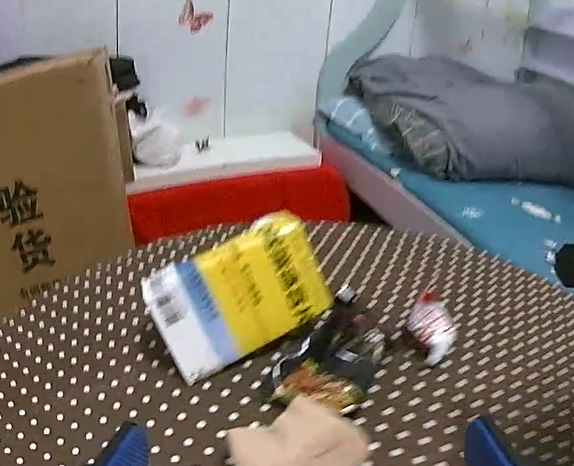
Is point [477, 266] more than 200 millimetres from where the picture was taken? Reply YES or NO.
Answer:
YES
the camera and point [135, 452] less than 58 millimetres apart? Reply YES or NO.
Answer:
NO
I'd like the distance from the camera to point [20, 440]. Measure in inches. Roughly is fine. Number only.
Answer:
7
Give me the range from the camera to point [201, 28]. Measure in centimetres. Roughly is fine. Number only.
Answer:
139
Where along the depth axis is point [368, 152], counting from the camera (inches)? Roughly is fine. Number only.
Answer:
56
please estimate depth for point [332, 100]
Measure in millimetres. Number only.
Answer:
1647
